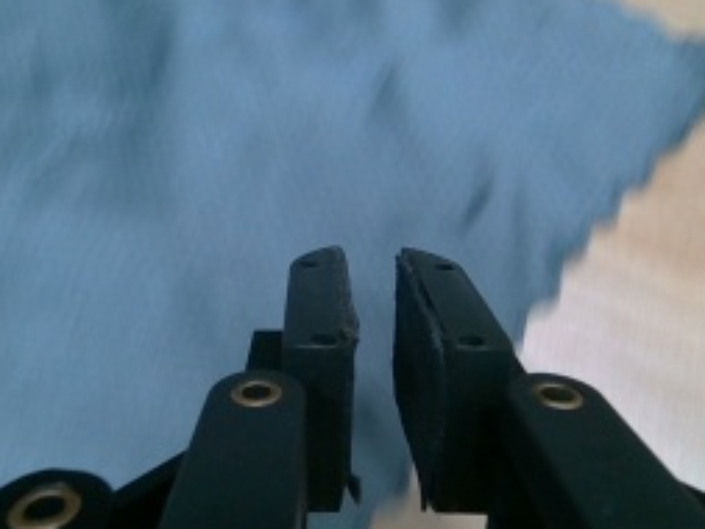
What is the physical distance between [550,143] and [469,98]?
0.023 metres

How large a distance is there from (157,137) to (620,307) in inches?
4.58

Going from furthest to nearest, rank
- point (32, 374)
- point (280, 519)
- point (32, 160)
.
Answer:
point (32, 160)
point (32, 374)
point (280, 519)

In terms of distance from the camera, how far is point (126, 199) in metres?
0.142

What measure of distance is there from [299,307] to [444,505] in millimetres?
33

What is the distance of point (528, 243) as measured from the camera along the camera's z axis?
0.466 feet

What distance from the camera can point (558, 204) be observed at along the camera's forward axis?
14.7 centimetres

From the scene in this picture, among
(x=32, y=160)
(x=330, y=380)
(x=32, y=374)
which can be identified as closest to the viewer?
(x=330, y=380)

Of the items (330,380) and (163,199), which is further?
(163,199)

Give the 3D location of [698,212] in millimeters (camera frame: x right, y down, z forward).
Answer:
(82, -12, 148)

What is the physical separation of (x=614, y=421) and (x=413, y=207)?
8.3 cm

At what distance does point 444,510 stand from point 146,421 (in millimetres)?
62

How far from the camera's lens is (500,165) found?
0.151 m

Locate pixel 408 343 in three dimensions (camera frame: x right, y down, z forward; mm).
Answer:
(8, 12, 94)

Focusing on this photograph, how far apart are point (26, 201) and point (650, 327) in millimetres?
146

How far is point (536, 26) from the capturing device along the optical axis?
6.76 inches

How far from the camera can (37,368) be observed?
124 mm

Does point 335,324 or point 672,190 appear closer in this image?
point 335,324

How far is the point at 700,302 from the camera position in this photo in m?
0.138

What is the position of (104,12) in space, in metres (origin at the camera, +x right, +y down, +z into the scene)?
(-0.070, -0.071, 0.168)

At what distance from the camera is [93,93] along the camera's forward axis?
0.510 ft

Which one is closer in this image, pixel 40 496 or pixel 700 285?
pixel 40 496

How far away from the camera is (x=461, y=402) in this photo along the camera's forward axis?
7.7 centimetres
